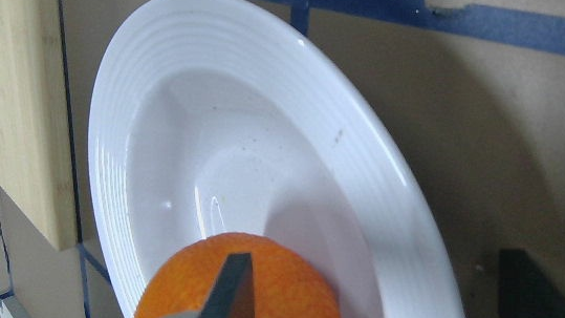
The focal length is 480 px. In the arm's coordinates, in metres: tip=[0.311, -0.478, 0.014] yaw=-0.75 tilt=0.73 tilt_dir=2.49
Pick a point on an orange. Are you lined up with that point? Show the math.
Orange: at (297, 313)
Spot straight below the gripper: (403, 252)
Offset right in the picture ≈ -0.020 m
Offset up in the picture ≈ -0.015 m
Picture right, in the arm's axes = (cos(yaw), sin(yaw)) = (cos(-0.75), sin(-0.75)) = (0.732, -0.682)
Picture up, in the arm's axes = (-sin(yaw), cos(yaw)) = (0.682, 0.732)
Move = offset right × picture right + offset up × picture up = -0.020 × (0.732, -0.682) + (-0.015) × (0.682, 0.732) = (-0.025, 0.003) m
Target = tip + move = (0.311, -0.478) + (-0.025, 0.003) = (0.286, -0.475) m
Distance to move = √((-0.025)² + 0.003²) = 0.025 m
Lined up (within 0.02 m)? 0.025 ≥ 0.02, so no
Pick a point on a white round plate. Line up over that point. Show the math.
White round plate: at (226, 127)
Spot straight below the gripper: (403, 252)
Offset right in the picture ≈ -0.082 m
Offset up in the picture ≈ 0.037 m
Picture right, in the arm's axes = (cos(yaw), sin(yaw)) = (cos(-0.75), sin(-0.75)) = (0.732, -0.682)
Picture up, in the arm's axes = (-sin(yaw), cos(yaw)) = (0.682, 0.732)
Move = offset right × picture right + offset up × picture up = -0.082 × (0.732, -0.682) + 0.037 × (0.682, 0.732) = (-0.035, 0.083) m
Target = tip + move = (0.311, -0.478) + (-0.035, 0.083) = (0.276, -0.395) m
Distance to move = √((-0.035)² + 0.083²) = 0.090 m
Lined up to begin with (within 0.02 m)? 0.090 ≥ 0.02, so no
